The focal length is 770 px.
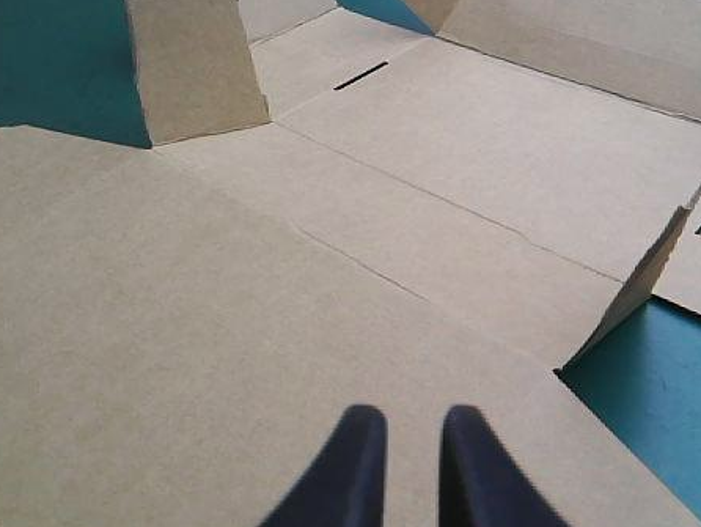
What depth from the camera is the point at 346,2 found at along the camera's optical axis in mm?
689

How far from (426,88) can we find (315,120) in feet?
0.291

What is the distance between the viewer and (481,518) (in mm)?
86

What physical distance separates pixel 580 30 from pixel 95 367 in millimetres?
416

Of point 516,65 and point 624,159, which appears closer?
point 624,159

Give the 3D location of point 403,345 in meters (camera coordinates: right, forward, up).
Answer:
(0.025, 0.365, -0.039)

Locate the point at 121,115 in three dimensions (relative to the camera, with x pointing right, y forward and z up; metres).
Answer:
(-0.156, 0.546, 0.101)

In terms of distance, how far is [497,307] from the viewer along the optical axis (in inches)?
15.05

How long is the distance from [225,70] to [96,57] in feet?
0.522

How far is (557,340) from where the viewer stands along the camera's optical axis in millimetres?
364

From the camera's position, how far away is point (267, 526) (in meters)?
0.085

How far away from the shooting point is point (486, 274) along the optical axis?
1.319ft

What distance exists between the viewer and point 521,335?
1.206 ft

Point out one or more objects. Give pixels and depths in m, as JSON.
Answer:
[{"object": "flat lid panel", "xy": [219, 324], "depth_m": 0.380}]

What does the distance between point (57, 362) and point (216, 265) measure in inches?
3.58

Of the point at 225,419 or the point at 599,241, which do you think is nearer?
the point at 225,419

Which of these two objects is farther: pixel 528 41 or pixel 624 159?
pixel 528 41

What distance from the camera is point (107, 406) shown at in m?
0.343
